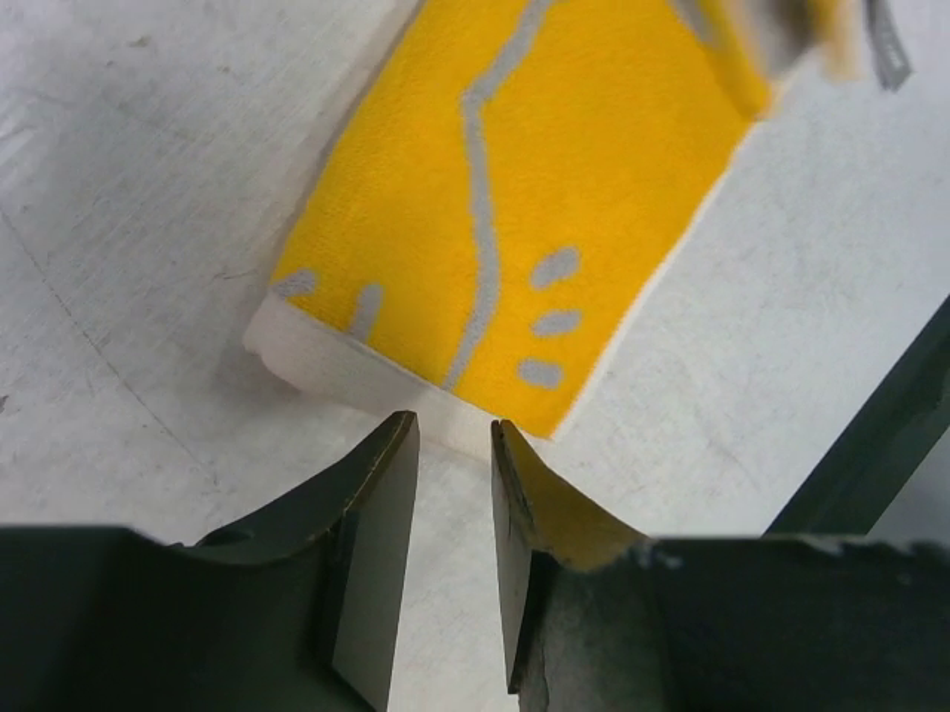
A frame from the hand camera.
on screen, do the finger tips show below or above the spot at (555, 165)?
below
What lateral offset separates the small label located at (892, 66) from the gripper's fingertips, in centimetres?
right by 18.8
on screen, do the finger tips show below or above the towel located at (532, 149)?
below
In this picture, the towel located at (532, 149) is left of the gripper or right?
right
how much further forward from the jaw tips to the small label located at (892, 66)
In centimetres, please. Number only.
18.5
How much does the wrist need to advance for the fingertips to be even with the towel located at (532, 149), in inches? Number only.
2.8
